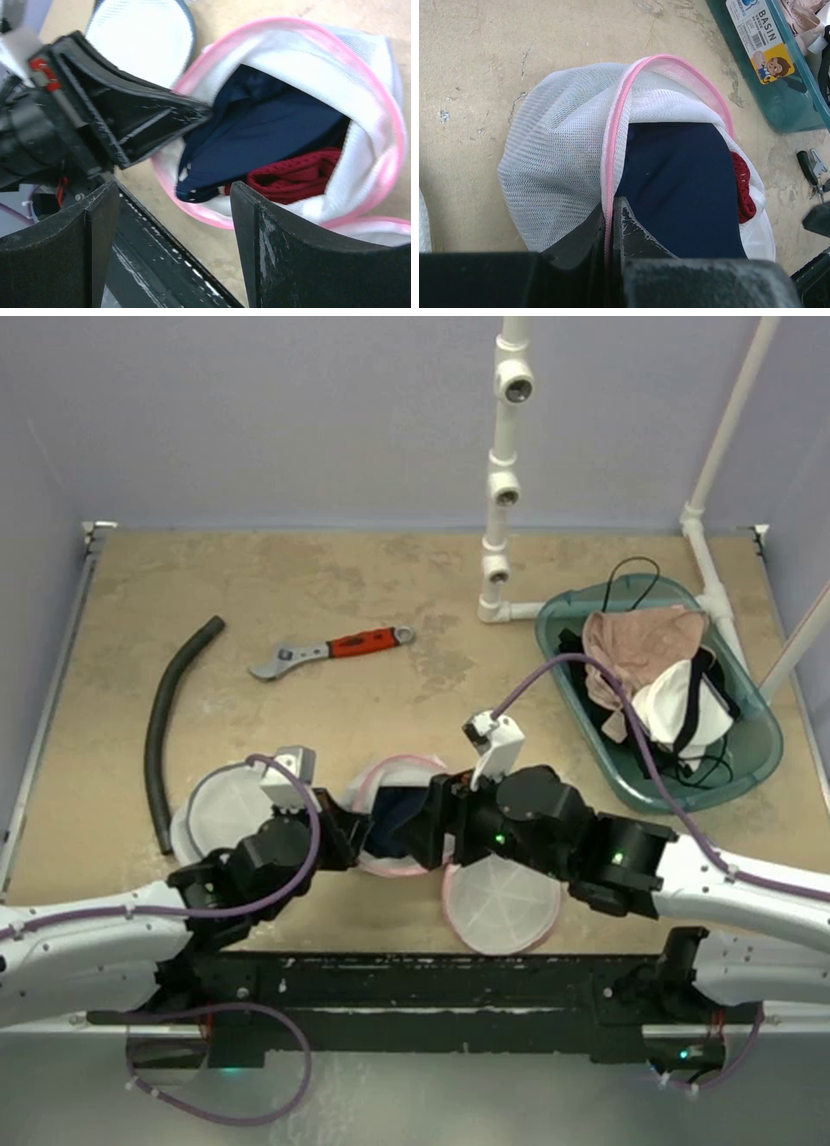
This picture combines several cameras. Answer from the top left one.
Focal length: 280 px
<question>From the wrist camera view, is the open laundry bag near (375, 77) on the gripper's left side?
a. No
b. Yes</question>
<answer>a. No</answer>
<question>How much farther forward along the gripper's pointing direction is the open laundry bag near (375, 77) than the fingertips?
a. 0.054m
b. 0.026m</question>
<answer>a. 0.054m</answer>
